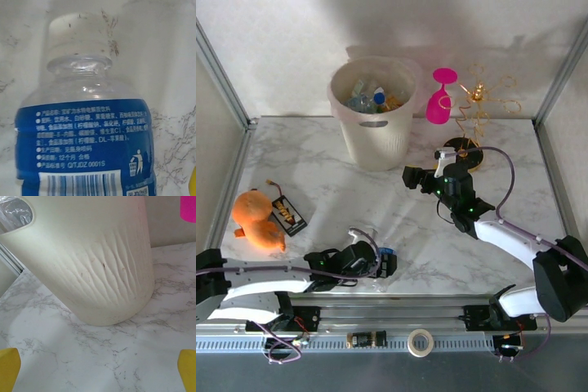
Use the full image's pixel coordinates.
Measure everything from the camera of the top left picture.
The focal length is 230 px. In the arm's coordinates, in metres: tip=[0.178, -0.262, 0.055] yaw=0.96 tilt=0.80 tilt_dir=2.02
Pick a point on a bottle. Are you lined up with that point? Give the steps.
Bottle: pixel (86, 158)
Spot straight below the gripper: (72, 176)
Error right in the picture ≈ -0.002 m
Error up in the picture ≈ 0.008 m
Picture right, in the arm's axes = (cos(yaw), sin(yaw)) = (cos(0.96), sin(0.96)) = (0.574, 0.819)
Picture up, in the arm's axes = (-sin(yaw), cos(yaw)) = (-0.819, 0.574)
Move = error right × picture right + error up × picture up = -0.002 × (0.574, 0.819) + 0.008 × (-0.819, 0.574) = (-0.008, 0.003) m
Goal = tip + move = (0.178, -0.262) + (-0.008, 0.003) = (0.170, -0.259) m
Length of the move = √((-0.008)² + 0.003²) = 0.009 m
Lined up (within 0.02 m)? 0.009 < 0.02, so yes
